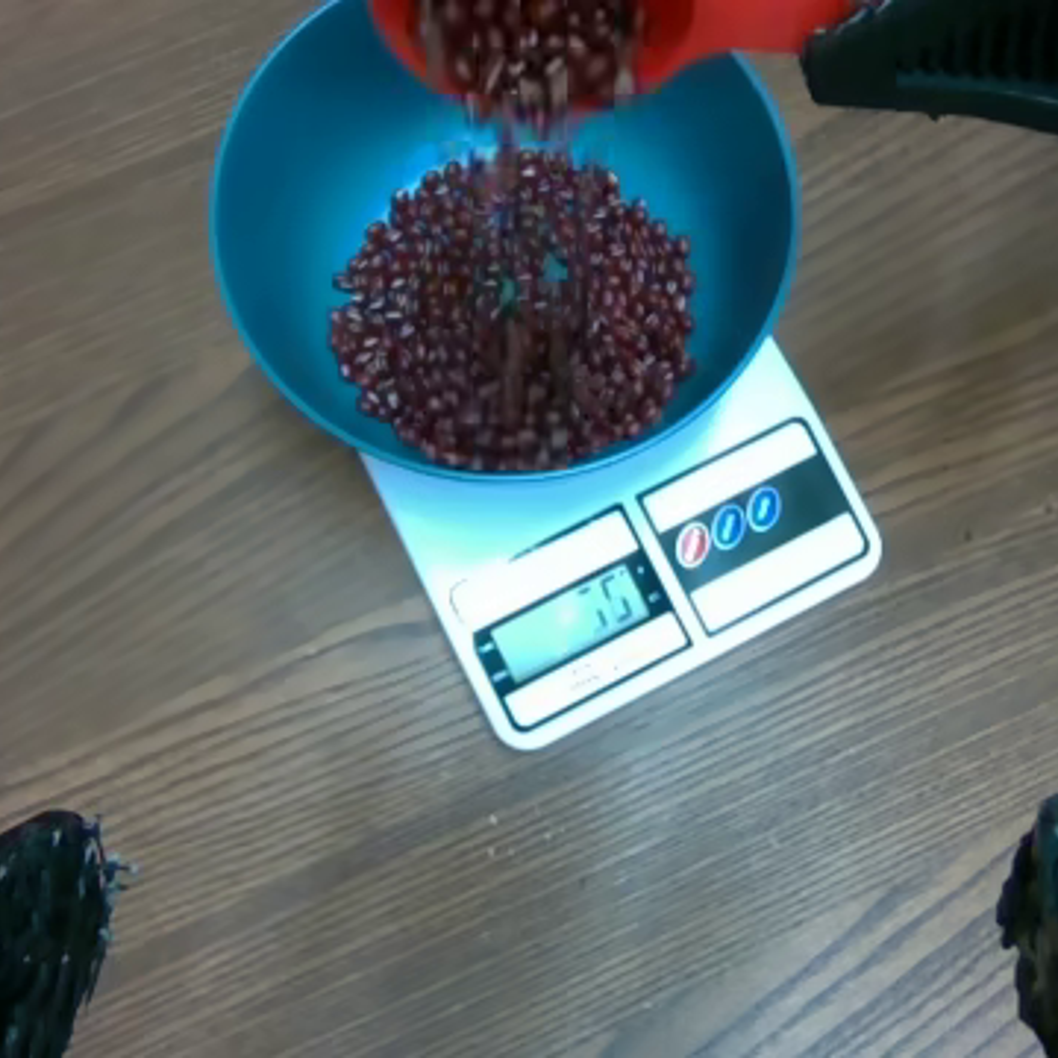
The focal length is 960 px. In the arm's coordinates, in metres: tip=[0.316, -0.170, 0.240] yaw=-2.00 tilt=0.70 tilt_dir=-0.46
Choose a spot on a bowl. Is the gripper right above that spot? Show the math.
Bowl: at (280, 177)
Where the gripper would land: (546, 799)
Error right in the picture ≈ -0.087 m
Error up in the picture ≈ 0.189 m
Picture right, in the arm's axes = (cos(yaw), sin(yaw)) = (cos(-2.00), sin(-2.00)) = (-0.416, -0.909)
Picture up, in the arm's axes = (-sin(yaw), cos(yaw)) = (0.909, -0.416)
Move = error right × picture right + error up × picture up = -0.087 × (-0.416, -0.909) + 0.189 × (0.909, -0.416) = (0.208, 0.000) m
Target = tip + move = (0.316, -0.170) + (0.208, 0.000) = (0.524, -0.170) m
Length of the move = √(0.208² + 0.000²) = 0.208 m
Lined up (within 0.02 m)? 0.208 ≥ 0.02, so no
